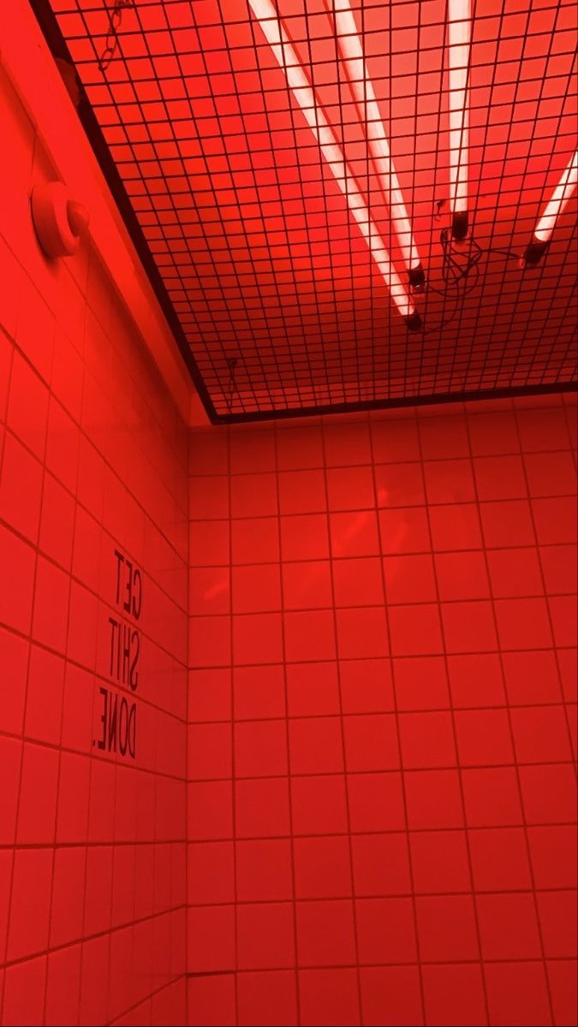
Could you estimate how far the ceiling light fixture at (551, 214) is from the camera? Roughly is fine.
Estimated at 2.3 m.

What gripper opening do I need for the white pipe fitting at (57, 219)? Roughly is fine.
About 0.1 m, judging by the image.

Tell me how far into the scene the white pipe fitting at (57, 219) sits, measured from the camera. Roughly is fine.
Roughly 2.1 m.

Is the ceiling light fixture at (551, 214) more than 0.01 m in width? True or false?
True.

